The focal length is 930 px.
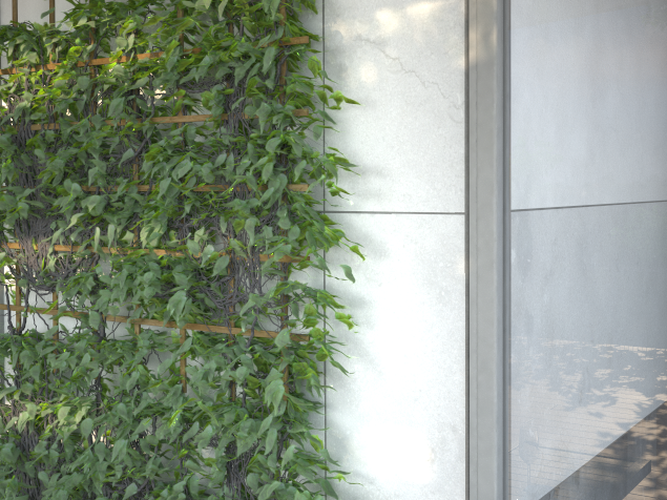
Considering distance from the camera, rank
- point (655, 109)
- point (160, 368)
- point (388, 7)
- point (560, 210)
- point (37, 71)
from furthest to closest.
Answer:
point (37, 71), point (160, 368), point (388, 7), point (560, 210), point (655, 109)

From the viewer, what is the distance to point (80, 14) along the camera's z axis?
3.03m

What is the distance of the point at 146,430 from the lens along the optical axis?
3.09 meters

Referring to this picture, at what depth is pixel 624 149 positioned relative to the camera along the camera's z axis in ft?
7.57

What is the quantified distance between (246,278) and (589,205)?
1.03m

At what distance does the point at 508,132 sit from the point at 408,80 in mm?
337

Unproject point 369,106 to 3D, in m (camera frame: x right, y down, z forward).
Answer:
(0.10, -0.42, 2.69)

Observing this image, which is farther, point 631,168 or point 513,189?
point 513,189

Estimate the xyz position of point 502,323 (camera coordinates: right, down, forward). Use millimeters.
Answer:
(457, 197, 2517)

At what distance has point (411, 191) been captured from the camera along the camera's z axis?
2.63 m

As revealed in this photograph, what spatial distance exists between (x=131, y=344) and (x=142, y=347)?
114mm

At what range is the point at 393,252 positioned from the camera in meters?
2.68

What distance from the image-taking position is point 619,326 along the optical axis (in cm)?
235

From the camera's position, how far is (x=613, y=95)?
2312mm

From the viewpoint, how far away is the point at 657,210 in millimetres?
2274

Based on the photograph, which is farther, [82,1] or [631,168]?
[82,1]

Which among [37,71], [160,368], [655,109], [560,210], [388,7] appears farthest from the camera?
[37,71]

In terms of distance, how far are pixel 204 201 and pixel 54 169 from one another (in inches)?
19.9

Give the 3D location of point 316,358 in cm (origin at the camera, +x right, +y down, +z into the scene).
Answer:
(-5, 31, 269)

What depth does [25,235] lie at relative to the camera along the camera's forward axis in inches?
131

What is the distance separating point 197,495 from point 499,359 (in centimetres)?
106

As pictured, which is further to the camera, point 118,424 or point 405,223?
point 118,424

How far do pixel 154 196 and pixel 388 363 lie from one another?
89cm
